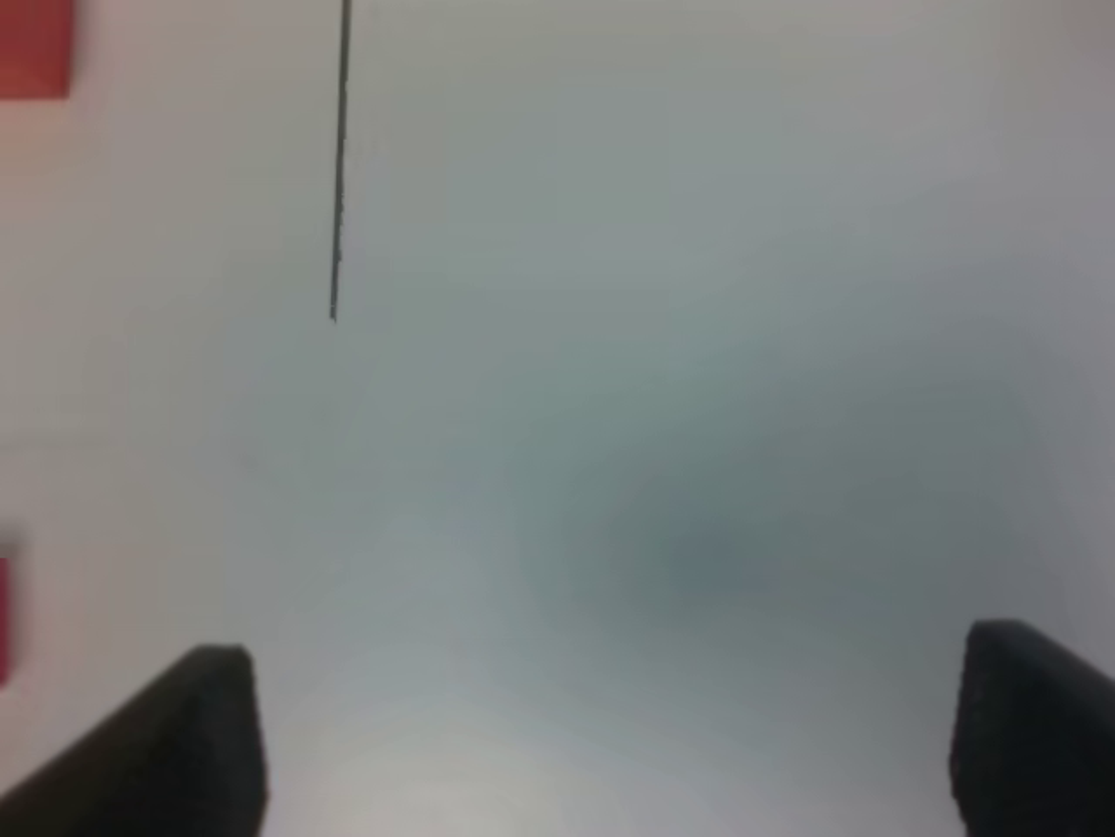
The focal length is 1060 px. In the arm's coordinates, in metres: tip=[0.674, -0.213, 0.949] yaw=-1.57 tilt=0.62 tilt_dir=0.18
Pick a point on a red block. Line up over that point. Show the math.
Red block: pixel (37, 27)
Spot straight below the gripper: (626, 663)
Gap right in the image ~ -0.173 m
Gap up in the image ~ 0.186 m
Image right, in the arm's axes = (cos(yaw), sin(yaw)) = (cos(-1.57), sin(-1.57)) = (0.001, -1.000)
Image up, in the arm's axes = (-sin(yaw), cos(yaw)) = (1.000, 0.001)
Move = gap right * image right + gap up * image up = -0.173 * (0.001, -1.000) + 0.186 * (1.000, 0.001) = (0.186, 0.173) m
New position = tip + move = (0.674, -0.213) + (0.186, 0.173) = (0.860, -0.040) m
Distance to move = sqrt(0.186**2 + 0.173**2) = 0.254 m
Lined up before the move (within 0.02 m)? 0.254 >= 0.02, so no
